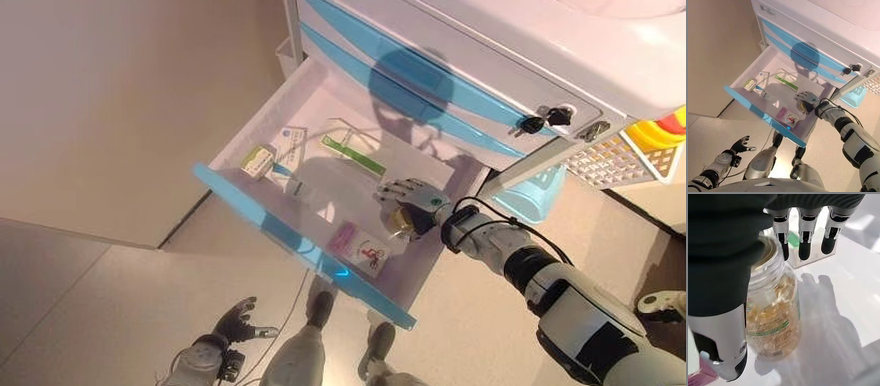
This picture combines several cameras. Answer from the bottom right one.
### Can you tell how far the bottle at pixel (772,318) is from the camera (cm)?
Approximately 11.4 cm

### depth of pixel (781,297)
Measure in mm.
Approximately 114 mm

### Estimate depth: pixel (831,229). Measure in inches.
Approximately 4.9 in

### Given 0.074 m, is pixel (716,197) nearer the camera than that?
Yes

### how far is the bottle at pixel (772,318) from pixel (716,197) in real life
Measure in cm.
Approximately 8.7 cm

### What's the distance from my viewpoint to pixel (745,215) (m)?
Approximately 0.049 m

